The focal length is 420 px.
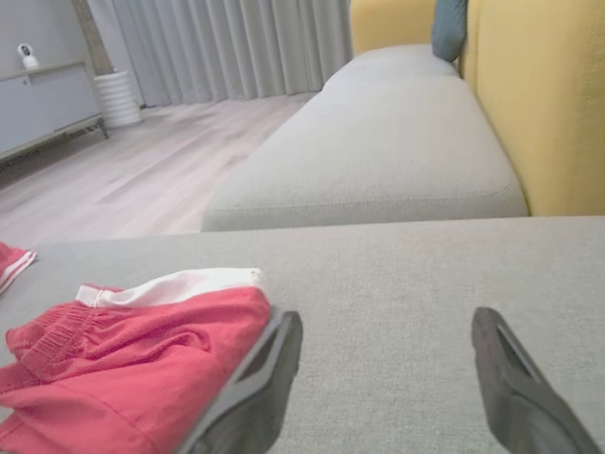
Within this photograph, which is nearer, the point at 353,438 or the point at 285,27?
the point at 353,438

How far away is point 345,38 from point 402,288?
367.9cm

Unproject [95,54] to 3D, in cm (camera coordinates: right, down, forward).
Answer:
(-143.2, -119.8, 344.3)

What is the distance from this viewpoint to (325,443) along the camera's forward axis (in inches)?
9.40

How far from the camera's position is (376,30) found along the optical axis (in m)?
2.754

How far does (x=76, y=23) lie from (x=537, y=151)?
11.886 ft

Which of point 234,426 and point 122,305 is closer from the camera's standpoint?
point 234,426

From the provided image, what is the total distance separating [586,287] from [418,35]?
2703mm

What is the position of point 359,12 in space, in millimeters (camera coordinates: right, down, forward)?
(359, -1306, 2753)

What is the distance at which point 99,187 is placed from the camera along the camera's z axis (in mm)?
2237

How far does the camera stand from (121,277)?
0.484 m

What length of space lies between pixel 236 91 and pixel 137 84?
2.974 ft

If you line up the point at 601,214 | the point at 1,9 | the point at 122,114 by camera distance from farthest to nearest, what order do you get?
1. the point at 122,114
2. the point at 1,9
3. the point at 601,214

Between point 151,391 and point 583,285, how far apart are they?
0.331m

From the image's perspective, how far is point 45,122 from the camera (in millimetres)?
2776

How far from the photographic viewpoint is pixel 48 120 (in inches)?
110.25

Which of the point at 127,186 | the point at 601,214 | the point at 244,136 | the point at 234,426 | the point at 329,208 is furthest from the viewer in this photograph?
the point at 244,136

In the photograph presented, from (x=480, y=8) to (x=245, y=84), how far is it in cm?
285.6

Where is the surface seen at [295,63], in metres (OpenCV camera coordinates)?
(-0.035, -1.368, 3.846)

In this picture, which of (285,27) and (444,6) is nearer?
(444,6)

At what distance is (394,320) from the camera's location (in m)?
0.319

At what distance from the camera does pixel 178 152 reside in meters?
2.602

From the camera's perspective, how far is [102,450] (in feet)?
0.771
